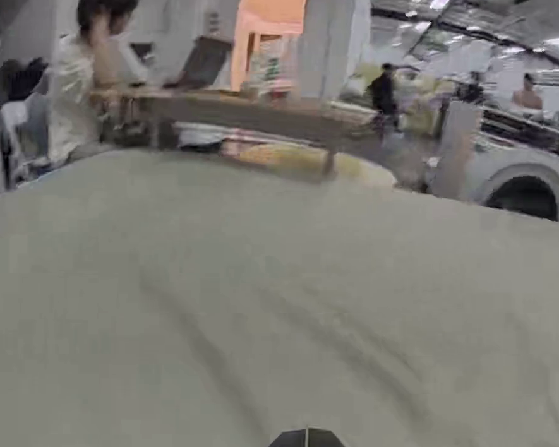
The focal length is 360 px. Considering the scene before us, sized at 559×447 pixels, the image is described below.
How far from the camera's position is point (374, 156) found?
4.689 m

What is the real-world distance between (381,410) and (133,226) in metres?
0.444

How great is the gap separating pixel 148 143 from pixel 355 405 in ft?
4.807

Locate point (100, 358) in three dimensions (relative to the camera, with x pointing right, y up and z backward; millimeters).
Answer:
(-163, -116, -282)

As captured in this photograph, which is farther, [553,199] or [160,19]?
[160,19]

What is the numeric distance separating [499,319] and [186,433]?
0.393 meters

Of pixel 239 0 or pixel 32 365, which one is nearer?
pixel 32 365

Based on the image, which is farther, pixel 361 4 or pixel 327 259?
pixel 361 4

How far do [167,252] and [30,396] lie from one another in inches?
10.49

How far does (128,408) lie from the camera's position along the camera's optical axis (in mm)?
240

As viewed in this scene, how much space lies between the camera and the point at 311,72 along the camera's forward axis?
18.987 ft

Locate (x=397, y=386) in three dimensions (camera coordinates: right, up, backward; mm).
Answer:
(105, -144, -286)

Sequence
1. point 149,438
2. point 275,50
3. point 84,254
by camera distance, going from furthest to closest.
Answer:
point 275,50 > point 84,254 > point 149,438

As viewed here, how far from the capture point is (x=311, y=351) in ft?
1.056

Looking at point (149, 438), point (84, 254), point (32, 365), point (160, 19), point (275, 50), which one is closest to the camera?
point (149, 438)

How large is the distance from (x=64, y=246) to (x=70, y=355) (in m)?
0.228

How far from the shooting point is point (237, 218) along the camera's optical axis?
60.6cm

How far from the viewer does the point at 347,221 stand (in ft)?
2.154

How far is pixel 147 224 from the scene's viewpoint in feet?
1.799

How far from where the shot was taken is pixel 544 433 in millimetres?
228

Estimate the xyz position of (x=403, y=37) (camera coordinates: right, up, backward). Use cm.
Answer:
(244.9, 390.7, -657.5)

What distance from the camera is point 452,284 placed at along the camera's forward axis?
0.469 meters

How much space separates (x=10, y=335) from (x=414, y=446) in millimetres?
388
